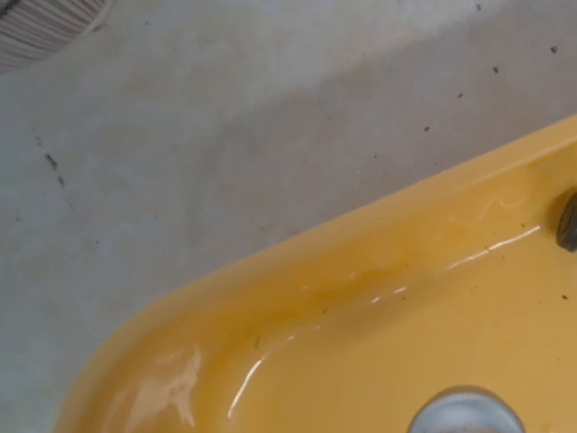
Operator: Need depth of the spot at (187, 55) from the camera. Roughly is fine.
Robot: ~0.21 m
Operator: Which object lies further away from the lens, the spot at (129, 122) or the spot at (572, 371)?
Robot: the spot at (129, 122)
Operator: depth from camera for the spot at (189, 79)
Roughly is fine.
Robot: ~0.20 m
